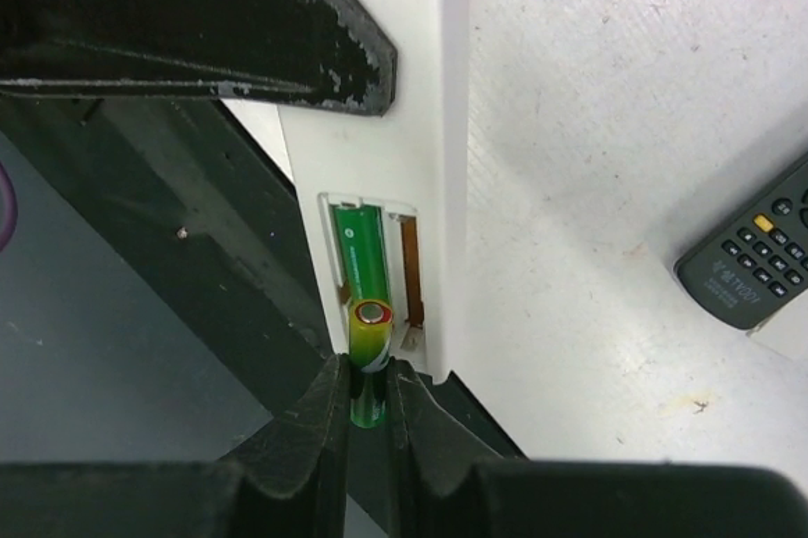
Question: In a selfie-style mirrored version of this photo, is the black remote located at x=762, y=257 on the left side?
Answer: yes

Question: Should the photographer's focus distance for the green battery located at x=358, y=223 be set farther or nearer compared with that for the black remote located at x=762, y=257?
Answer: nearer

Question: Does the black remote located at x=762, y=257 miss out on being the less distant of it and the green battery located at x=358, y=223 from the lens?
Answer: yes

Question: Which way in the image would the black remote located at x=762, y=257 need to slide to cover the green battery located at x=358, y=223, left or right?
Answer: left

